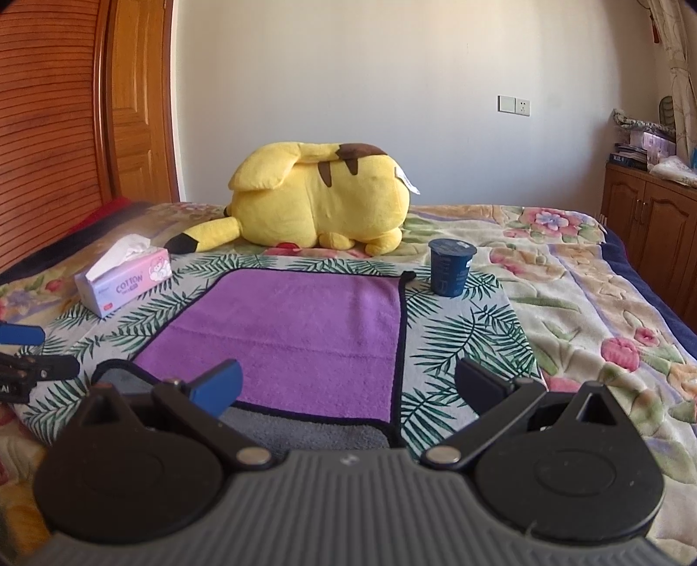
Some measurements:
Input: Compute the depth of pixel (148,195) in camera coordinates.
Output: Around 147.5 cm.
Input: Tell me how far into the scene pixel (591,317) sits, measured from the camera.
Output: Somewhere near 38.8 cm.
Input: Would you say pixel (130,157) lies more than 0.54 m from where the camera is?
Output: Yep
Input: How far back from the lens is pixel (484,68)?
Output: That's 117.4 cm.
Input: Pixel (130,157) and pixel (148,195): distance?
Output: It comes to 25.1 cm.
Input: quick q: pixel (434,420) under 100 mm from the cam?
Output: Nope
